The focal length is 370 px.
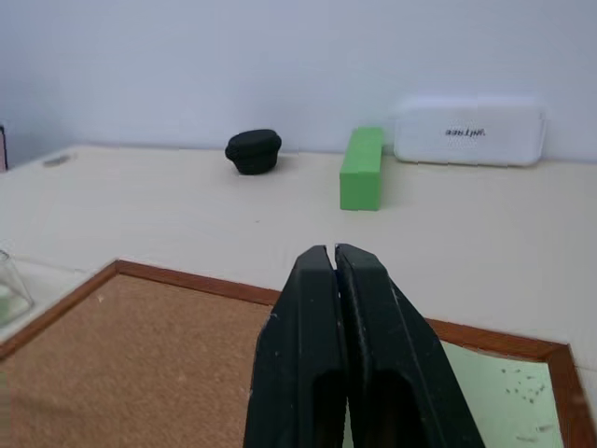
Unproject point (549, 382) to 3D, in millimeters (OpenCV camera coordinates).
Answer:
(153, 94, 216)

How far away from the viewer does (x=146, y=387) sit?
228mm

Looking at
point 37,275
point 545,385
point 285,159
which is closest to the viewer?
point 545,385

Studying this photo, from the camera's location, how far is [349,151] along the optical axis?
1.496ft

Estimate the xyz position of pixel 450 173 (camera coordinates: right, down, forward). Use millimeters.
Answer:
(210, -69, 491)

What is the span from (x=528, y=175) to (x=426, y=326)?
497 millimetres

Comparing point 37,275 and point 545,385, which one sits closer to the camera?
point 545,385

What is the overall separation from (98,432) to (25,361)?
0.092 metres

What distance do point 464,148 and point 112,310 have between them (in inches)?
17.94

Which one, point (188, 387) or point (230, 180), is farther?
point (230, 180)

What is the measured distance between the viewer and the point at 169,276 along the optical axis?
32.4cm

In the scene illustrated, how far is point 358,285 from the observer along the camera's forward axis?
2.86 inches

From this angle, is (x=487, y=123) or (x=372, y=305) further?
(x=487, y=123)

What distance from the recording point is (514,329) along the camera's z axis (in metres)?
0.257

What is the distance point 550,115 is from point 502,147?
76 mm

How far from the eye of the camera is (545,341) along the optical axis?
0.239 meters

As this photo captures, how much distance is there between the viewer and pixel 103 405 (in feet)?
0.717

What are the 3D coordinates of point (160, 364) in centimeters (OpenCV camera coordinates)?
(-8.9, 9.4, 24.4)

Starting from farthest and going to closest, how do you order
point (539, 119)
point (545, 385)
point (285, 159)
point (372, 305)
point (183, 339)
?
point (285, 159), point (539, 119), point (183, 339), point (545, 385), point (372, 305)

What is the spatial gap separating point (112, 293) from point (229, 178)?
0.836 ft

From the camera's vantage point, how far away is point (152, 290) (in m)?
0.311

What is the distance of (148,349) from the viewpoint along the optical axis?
25.6 centimetres

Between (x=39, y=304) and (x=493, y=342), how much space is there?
35.7 centimetres
